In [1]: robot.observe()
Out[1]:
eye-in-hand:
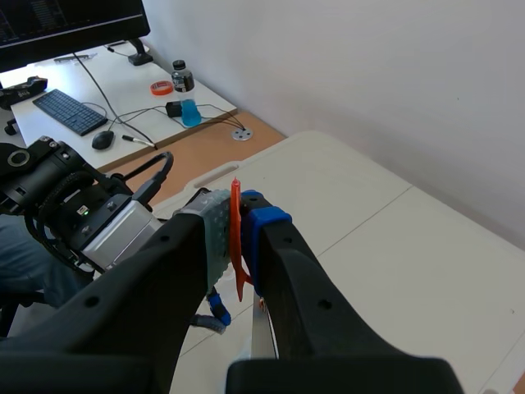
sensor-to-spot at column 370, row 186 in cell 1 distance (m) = 0.61
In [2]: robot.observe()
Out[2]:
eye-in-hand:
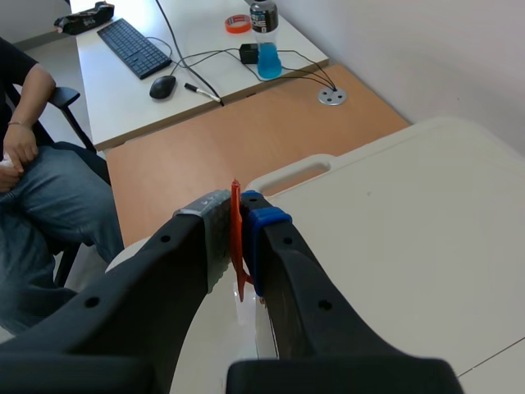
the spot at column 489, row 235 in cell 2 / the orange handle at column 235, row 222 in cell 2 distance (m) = 0.35
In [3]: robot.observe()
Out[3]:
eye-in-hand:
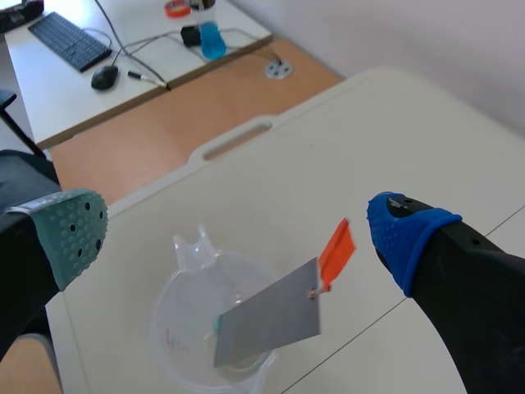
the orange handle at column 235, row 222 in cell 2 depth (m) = 0.12
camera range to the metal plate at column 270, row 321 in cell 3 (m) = 0.21
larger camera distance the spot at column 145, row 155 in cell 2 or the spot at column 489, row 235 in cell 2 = spot at column 145, row 155 in cell 2
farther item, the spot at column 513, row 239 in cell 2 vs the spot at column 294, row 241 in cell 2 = spot at column 513, row 239 in cell 2
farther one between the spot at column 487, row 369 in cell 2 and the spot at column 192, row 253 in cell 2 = spot at column 487, row 369 in cell 2
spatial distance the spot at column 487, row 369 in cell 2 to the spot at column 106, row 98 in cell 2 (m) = 1.04
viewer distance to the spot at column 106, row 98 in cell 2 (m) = 0.95
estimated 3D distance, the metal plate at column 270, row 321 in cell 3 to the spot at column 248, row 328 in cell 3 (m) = 0.03
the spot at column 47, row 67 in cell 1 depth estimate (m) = 1.57
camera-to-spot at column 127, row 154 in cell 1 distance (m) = 1.06
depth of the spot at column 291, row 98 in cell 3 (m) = 0.78
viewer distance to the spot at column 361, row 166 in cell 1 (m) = 0.65
